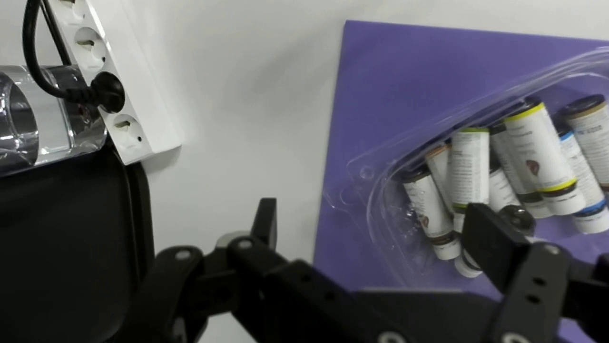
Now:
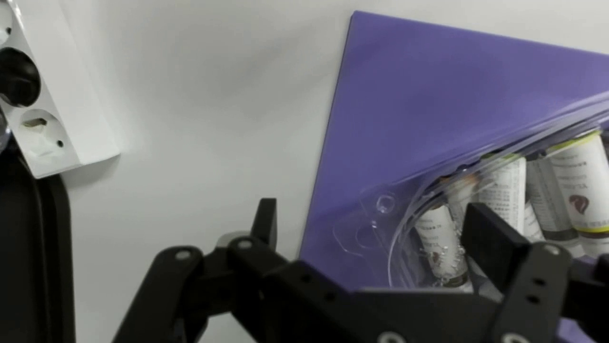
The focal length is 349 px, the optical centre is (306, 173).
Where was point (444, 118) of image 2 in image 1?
[426, 102]
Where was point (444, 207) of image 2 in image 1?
[428, 177]
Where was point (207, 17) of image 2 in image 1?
[237, 36]
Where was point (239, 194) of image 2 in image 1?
[268, 173]
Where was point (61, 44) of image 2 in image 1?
[137, 66]
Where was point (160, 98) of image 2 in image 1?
[207, 101]
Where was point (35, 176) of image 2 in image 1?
[124, 163]
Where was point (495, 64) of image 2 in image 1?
[466, 53]
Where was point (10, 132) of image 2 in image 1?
[107, 132]
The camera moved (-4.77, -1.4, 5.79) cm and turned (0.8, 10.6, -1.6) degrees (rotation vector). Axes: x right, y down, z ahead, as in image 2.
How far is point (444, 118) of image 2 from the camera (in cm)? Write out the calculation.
Same point in image 1: (426, 102)
Lens distortion: small
With the camera's turn undone = (426, 102) rotated by (-0.8, -10.6, 1.6) degrees = (359, 112)
Parallax in x = 359 - 444 = -85 px
Pixels from centre = 359 - 306 = 53 px
Depth = (focal length * move right - pixels from centre * move ahead) / parallax = (349 * (-4.77) - 53 * 5.79) / (-85) = (-1664.73 - 306.87) / (-85) = -1971.6 / (-85) = 23.2 cm
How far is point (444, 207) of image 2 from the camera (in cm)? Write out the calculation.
Same point in image 1: (428, 177)
Lens distortion: small
With the camera's turn undone = (428, 177) rotated by (-0.8, -10.6, 1.6) degrees = (359, 184)
Parallax in x = 359 - 444 = -85 px
Pixels from centre = 359 - 306 = 53 px
Depth = (focal length * move right - pixels from centre * move ahead) / parallax = (349 * (-4.77) - 53 * 5.79) / (-85) = (-1664.73 - 306.87) / (-85) = -1971.6 / (-85) = 23.2 cm
